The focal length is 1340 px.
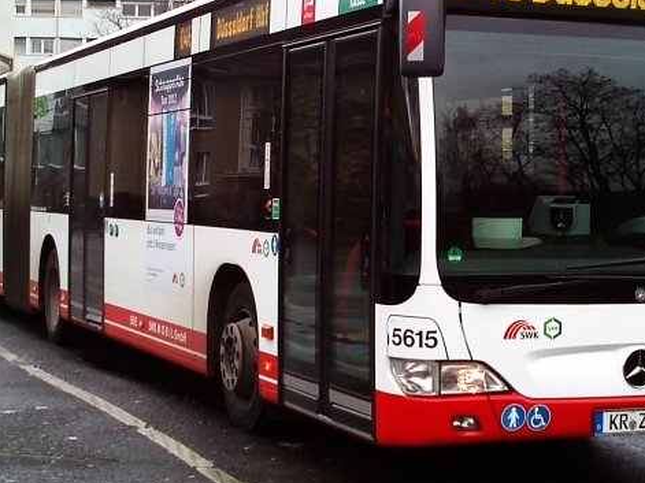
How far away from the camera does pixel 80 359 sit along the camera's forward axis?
12.6 metres

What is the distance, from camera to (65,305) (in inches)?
519

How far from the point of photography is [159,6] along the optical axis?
259ft

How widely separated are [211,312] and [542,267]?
3344 mm

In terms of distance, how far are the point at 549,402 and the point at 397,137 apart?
1431mm

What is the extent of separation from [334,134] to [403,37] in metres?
1.12

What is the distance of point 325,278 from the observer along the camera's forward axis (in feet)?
23.2

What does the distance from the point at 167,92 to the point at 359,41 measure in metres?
3.56

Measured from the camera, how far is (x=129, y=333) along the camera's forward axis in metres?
11.1

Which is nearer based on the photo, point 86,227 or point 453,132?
point 453,132

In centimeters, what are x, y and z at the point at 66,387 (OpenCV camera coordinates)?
(-202, 116, 1068)

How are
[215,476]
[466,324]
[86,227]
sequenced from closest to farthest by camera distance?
[466,324] < [215,476] < [86,227]

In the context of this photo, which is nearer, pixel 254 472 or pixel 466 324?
pixel 466 324

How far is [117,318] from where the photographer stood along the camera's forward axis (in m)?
11.4

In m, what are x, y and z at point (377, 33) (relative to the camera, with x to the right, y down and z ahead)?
(0.27, -1.03, 6.59)

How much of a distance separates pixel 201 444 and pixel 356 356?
2.07 meters

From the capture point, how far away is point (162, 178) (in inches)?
400

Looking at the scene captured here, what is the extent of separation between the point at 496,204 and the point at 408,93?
2.17 ft

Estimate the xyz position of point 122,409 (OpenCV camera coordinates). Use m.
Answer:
(-1.43, 1.20, 9.65)

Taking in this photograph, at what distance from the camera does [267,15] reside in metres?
8.19

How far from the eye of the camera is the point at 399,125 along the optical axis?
20.6 feet

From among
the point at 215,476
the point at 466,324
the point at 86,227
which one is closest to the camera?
the point at 466,324

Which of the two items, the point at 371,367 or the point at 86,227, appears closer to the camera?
the point at 371,367
